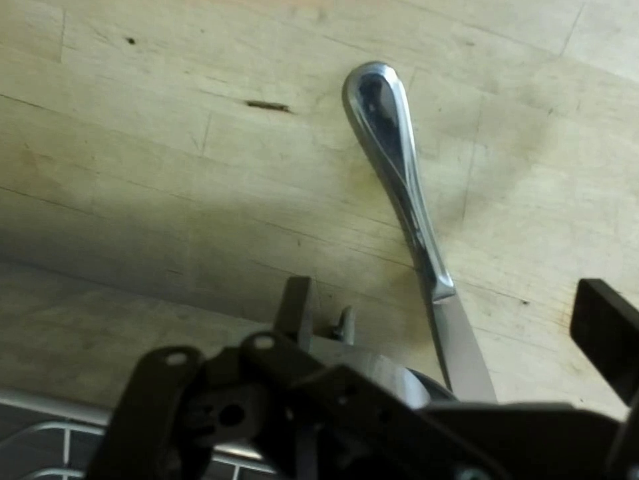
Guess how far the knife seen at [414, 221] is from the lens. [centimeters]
24

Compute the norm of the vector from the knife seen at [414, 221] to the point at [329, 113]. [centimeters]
7

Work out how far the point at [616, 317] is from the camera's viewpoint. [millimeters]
129

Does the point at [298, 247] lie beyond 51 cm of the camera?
No.

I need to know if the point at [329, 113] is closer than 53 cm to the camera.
Yes.

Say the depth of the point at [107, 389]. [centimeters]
15

